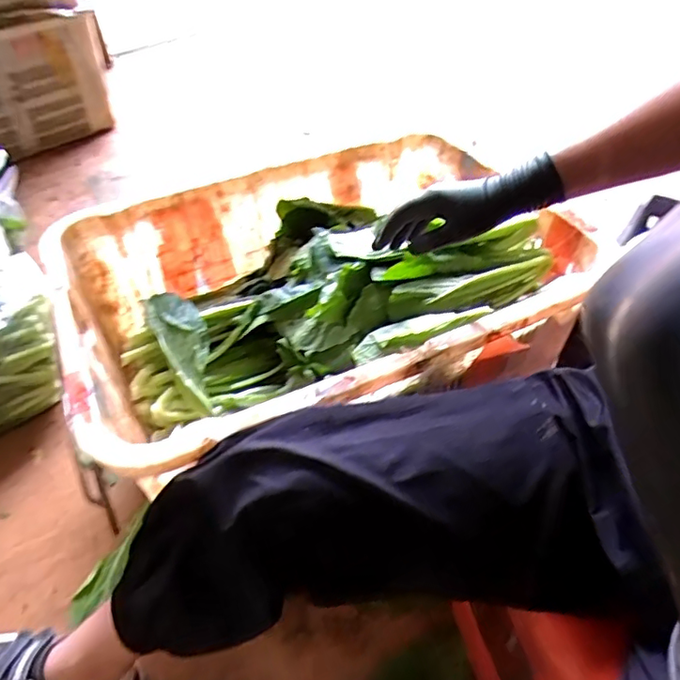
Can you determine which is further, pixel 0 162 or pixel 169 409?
pixel 0 162

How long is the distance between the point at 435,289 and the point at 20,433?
81.9 cm

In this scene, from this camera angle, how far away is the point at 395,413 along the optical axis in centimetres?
48.9

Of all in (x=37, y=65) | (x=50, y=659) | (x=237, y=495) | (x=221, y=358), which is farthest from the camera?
(x=37, y=65)

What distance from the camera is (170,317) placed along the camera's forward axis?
80.0cm

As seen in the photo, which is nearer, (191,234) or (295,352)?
(295,352)

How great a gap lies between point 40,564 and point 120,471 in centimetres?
47.4

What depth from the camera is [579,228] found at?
2.486 ft

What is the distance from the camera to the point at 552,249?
801 millimetres

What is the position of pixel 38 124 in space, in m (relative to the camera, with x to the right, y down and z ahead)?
(-1.140, -0.814, 2.035)

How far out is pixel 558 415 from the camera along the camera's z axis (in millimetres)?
460

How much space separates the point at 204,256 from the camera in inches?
37.09

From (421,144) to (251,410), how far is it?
0.695 meters

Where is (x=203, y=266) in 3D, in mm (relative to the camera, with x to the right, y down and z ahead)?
(-242, -130, 954)

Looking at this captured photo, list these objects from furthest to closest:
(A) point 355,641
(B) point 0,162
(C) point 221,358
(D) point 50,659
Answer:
1. (B) point 0,162
2. (C) point 221,358
3. (A) point 355,641
4. (D) point 50,659

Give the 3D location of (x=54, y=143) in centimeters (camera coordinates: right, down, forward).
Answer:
(-110.5, -76.3, 208.9)

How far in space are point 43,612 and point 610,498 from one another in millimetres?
767

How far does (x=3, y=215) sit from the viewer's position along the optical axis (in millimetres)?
1134

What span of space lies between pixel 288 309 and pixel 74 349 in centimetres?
30.4

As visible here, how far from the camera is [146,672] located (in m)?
0.690

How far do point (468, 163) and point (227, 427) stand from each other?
2.300 ft

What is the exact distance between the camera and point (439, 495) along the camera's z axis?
1.469 ft

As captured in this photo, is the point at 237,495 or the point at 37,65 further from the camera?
the point at 37,65
